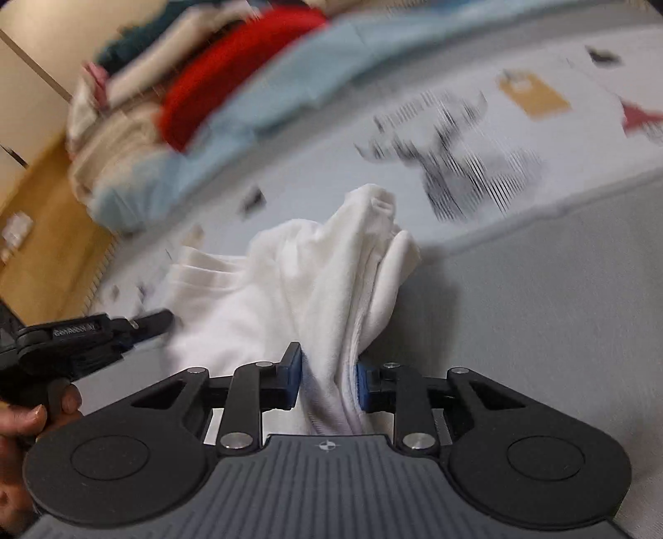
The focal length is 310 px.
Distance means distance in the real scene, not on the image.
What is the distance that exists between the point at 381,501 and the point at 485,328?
17.9 cm

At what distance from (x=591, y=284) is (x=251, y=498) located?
0.737ft

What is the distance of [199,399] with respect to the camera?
7.8cm

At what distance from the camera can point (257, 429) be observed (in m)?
0.062

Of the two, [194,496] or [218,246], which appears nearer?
[194,496]

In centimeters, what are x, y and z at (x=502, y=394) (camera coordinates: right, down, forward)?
(4.9, 3.2, 7.4)

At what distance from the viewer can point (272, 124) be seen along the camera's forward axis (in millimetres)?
641

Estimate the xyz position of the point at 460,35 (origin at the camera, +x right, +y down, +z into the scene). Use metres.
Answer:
(0.254, -0.472, 0.423)

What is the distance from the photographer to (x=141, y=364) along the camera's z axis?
463 millimetres

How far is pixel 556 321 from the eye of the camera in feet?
0.534

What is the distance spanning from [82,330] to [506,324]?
308mm

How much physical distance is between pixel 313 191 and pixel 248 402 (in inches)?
14.50

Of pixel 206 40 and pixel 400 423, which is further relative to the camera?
pixel 206 40

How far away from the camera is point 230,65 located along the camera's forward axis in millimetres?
597

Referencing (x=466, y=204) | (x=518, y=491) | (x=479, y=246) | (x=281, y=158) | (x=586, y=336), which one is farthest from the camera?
(x=281, y=158)

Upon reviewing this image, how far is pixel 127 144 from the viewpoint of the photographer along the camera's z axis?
2.687ft

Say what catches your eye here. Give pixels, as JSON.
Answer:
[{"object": "small white garment", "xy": [290, 282]}]

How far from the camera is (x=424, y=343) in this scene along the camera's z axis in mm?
214
